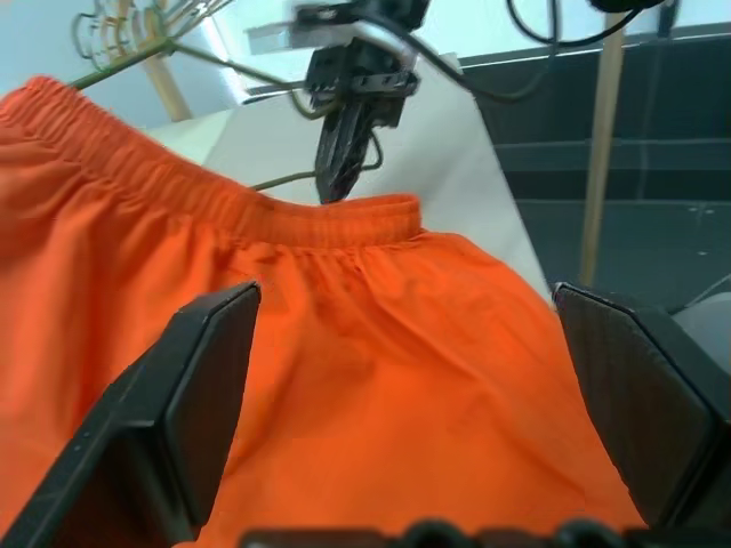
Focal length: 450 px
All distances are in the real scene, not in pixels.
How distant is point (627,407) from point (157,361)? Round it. around 8 cm
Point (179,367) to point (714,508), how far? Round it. around 8 cm
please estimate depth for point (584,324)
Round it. around 9 cm
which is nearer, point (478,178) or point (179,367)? point (179,367)
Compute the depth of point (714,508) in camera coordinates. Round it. around 6 cm
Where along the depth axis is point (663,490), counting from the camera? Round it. around 7 cm
